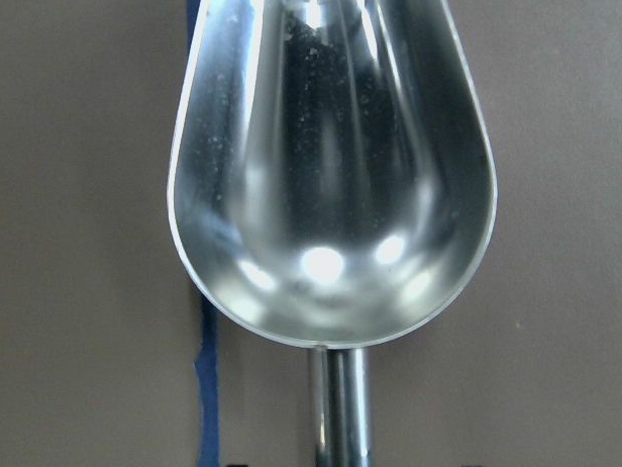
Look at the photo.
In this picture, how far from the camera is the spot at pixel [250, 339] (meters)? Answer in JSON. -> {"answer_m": 0.184}
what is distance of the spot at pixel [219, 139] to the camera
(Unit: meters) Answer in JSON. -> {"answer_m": 0.161}
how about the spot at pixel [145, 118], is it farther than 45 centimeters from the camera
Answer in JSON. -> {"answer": false}
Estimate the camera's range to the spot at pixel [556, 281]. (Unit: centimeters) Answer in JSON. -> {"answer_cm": 18.1}
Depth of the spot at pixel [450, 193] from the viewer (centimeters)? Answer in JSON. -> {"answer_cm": 16.3}
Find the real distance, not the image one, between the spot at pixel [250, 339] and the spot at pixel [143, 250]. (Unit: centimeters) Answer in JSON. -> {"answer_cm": 5.5}
